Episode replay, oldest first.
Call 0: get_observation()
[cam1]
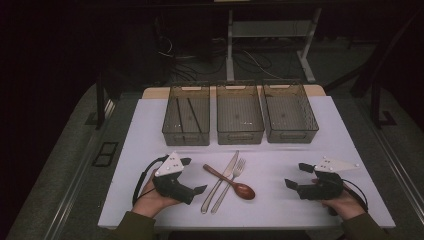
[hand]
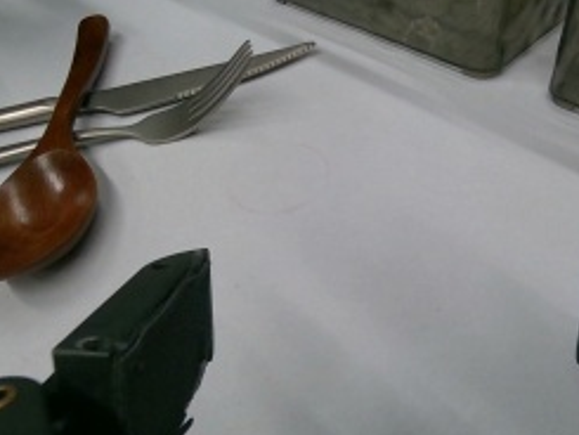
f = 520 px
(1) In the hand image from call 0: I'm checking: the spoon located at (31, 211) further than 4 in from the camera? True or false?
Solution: true
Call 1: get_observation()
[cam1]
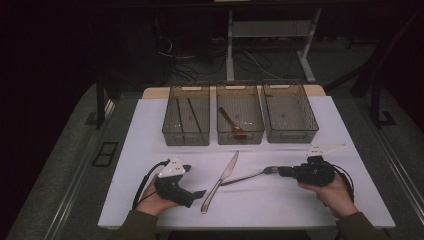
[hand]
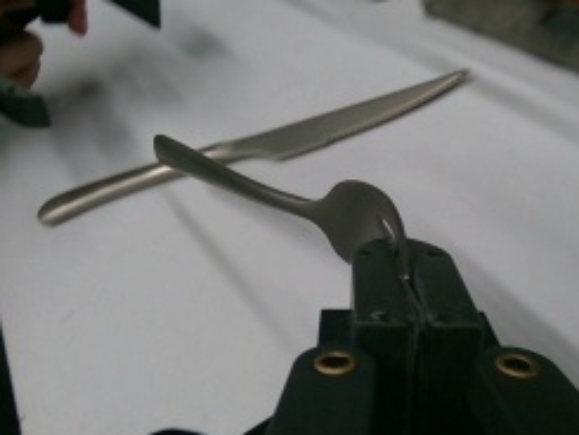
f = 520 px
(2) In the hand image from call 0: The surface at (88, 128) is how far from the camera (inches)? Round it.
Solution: 9 in
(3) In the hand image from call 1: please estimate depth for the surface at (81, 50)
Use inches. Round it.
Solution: 17 in
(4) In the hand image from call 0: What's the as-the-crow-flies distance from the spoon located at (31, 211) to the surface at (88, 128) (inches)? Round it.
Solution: 2 in
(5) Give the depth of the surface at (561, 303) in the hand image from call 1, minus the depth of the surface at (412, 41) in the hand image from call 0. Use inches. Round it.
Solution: -3 in
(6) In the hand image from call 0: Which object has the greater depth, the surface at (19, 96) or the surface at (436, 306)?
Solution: the surface at (19, 96)
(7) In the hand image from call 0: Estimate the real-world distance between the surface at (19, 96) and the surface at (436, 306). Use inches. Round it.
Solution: 9 in
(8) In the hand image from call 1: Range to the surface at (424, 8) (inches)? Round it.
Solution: 11 in
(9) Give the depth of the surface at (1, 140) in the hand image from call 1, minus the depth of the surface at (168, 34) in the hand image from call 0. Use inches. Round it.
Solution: 4 in
